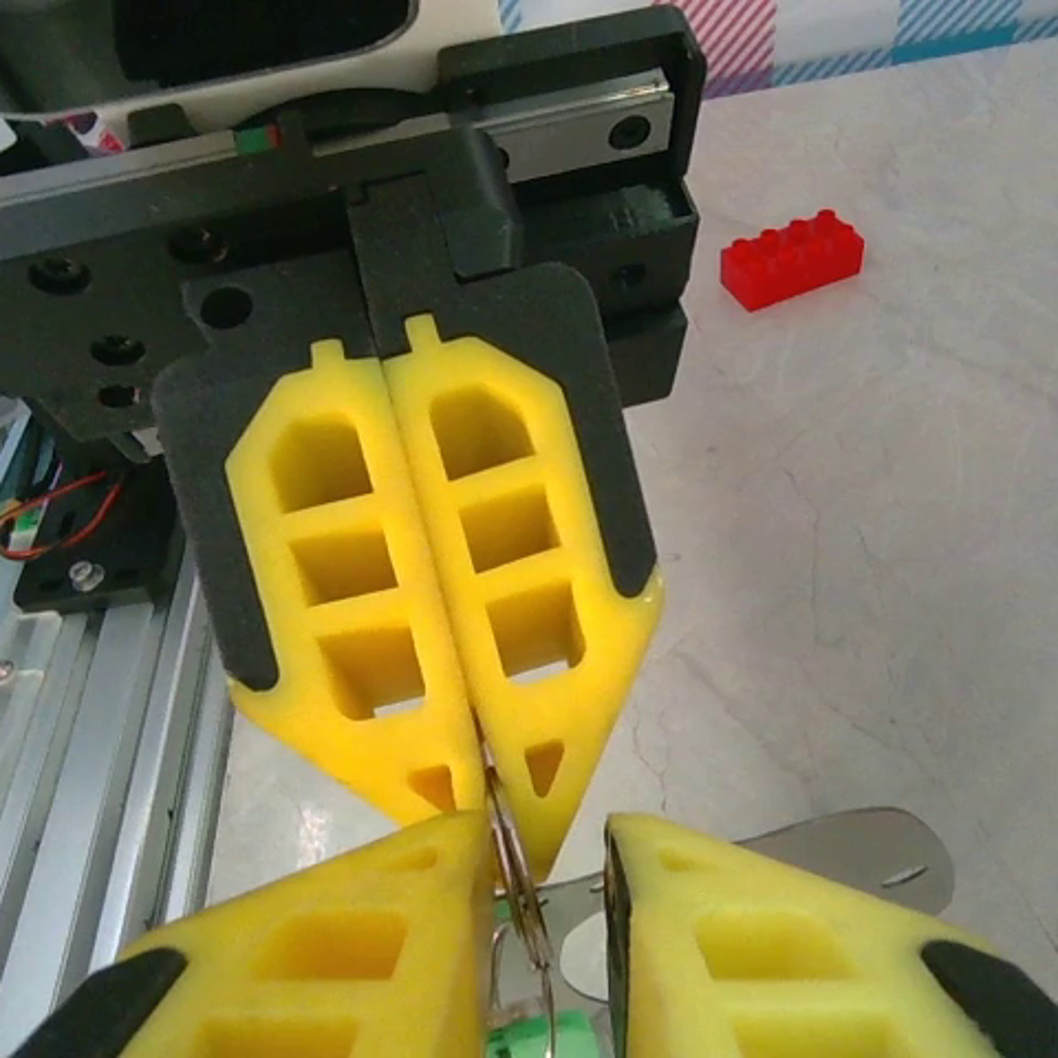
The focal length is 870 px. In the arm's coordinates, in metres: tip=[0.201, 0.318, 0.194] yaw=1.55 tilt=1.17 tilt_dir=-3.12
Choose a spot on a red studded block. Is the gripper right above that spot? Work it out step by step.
Red studded block: pixel (818, 252)
Spot straight below the gripper: (551, 861)
Offset right in the image ≈ 0.119 m
Offset up in the image ≈ 0.347 m
Image right, in the arm's axes = (cos(yaw), sin(yaw)) = (cos(1.55), sin(1.55)) = (0.021, 1.000)
Image up, in the arm's axes = (-sin(yaw), cos(yaw)) = (-1.000, 0.021)
Move = offset right × image right + offset up × image up = 0.119 × (0.021, 1.000) + 0.347 × (-1.000, 0.021) = (-0.345, 0.126) m
Target = tip + move = (0.201, 0.318) + (-0.345, 0.126) = (-0.144, 0.444) m
Length of the move = √((-0.345)² + 0.126²) = 0.367 m
Lined up (within 0.02 m)? 0.367 ≥ 0.02, so no
